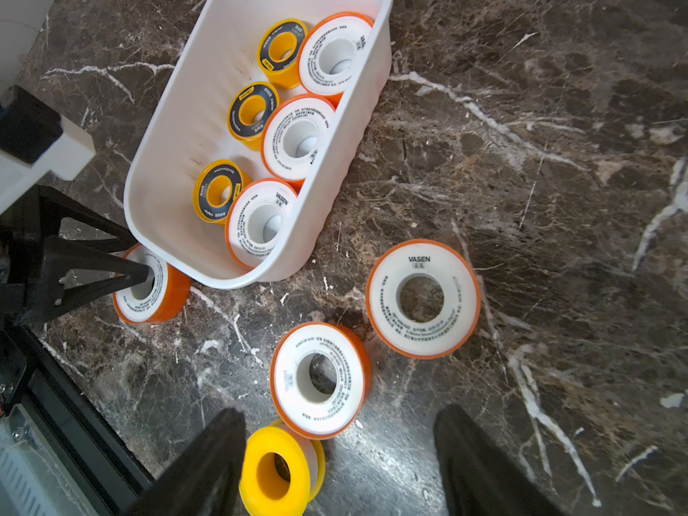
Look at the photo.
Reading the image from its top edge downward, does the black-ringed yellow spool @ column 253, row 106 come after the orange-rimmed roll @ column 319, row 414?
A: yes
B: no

B

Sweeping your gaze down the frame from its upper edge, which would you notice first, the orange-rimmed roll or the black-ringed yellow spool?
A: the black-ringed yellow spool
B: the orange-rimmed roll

A

